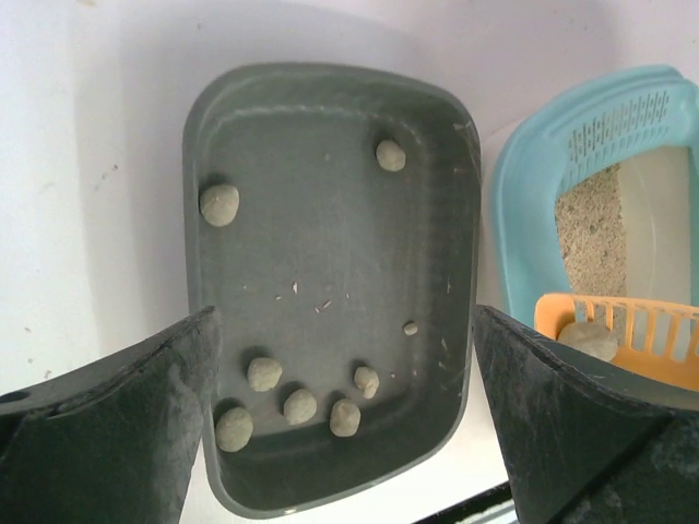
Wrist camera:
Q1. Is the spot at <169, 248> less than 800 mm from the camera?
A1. yep

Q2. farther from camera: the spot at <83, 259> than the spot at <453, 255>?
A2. nope

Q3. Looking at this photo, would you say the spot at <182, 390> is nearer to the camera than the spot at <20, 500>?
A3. nope

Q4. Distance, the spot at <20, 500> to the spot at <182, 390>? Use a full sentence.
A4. distance from the spot at <20, 500> to the spot at <182, 390> is roughly 52 mm

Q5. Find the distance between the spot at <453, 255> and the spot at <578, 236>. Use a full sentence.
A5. In the real scene, the spot at <453, 255> and the spot at <578, 236> are separated by 231 mm, point to point.

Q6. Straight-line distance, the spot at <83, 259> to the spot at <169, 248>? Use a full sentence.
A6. The straight-line distance between the spot at <83, 259> and the spot at <169, 248> is 59 mm.

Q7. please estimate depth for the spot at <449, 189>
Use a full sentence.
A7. From the lens, the spot at <449, 189> is about 413 mm away.

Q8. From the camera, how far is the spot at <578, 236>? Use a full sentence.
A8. The spot at <578, 236> is at a depth of 545 mm.

